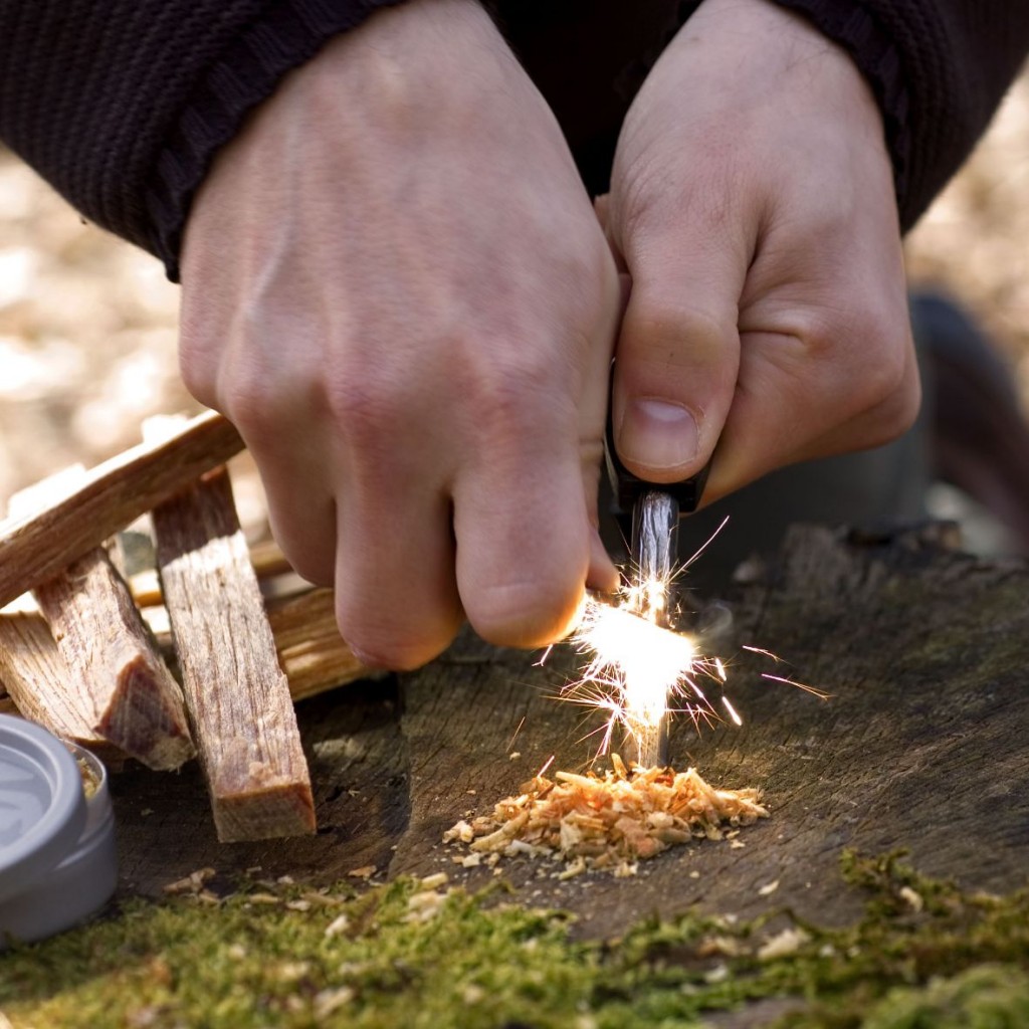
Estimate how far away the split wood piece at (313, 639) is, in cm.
79.5
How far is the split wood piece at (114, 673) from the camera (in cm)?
74.9
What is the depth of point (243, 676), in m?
0.757
